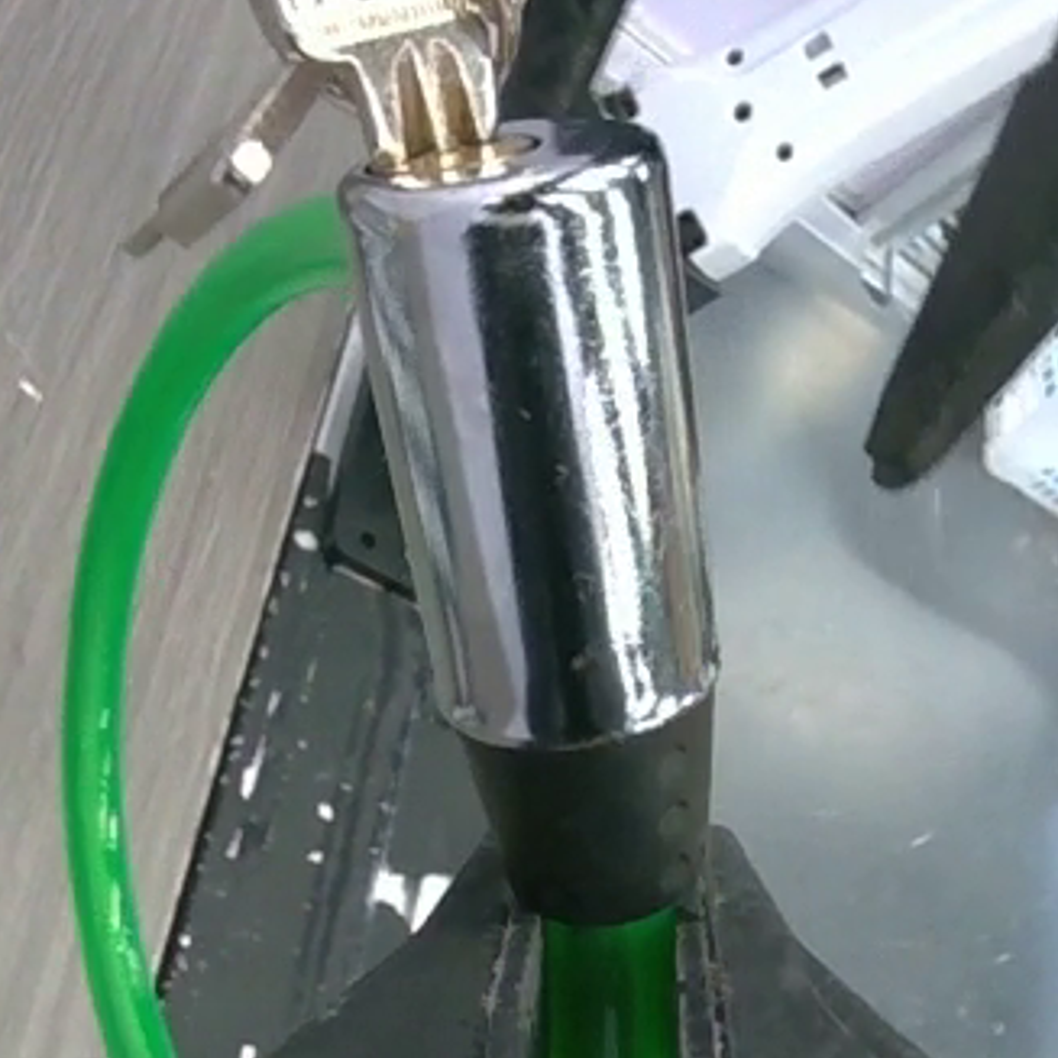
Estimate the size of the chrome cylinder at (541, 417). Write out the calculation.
Real size: about 4.2 cm
Opposite edges: (495, 140), (596, 743)
Apparent size = sqrt((596 - 495)^2 + (743 - 140)^2) = 611 px
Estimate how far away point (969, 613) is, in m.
0.775
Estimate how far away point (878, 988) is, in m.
0.621
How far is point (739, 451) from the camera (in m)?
0.693
